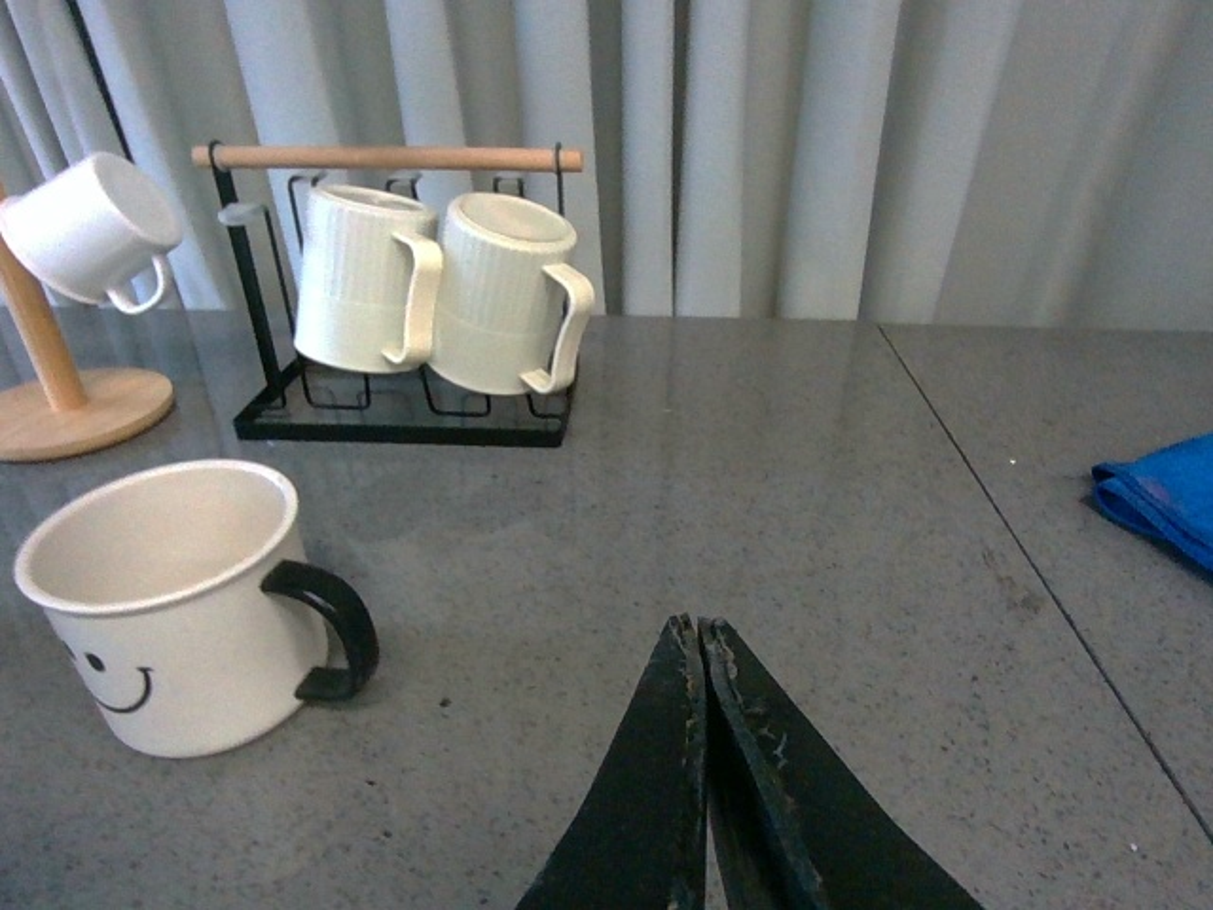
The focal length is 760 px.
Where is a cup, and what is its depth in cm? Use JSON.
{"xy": [167, 607], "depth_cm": 25.2}
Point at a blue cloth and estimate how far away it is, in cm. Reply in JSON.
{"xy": [1160, 497], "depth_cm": 41.5}
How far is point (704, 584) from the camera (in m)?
0.392
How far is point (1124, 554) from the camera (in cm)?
41.0
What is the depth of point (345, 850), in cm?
26.7
